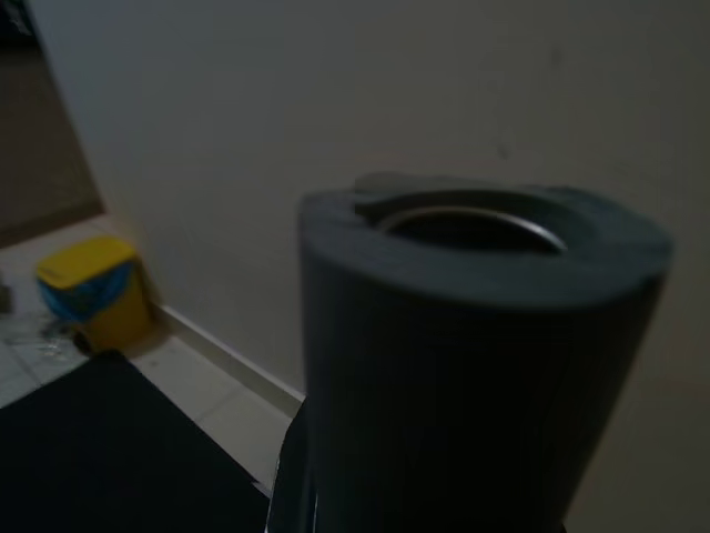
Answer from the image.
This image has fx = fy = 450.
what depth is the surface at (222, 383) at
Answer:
Maybe 1102 mm.
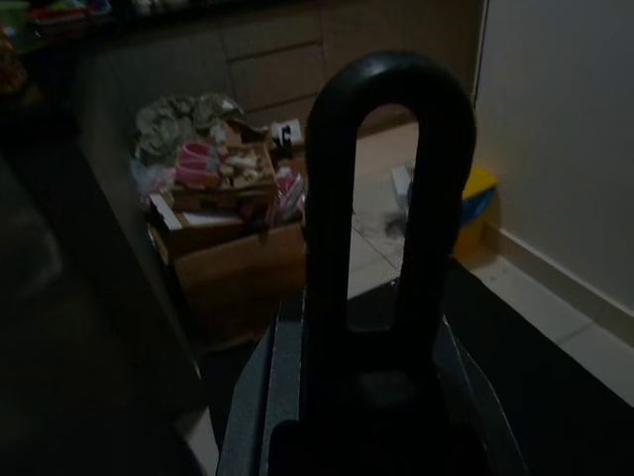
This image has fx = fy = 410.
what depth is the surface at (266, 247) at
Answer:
Maybe 1049 mm.
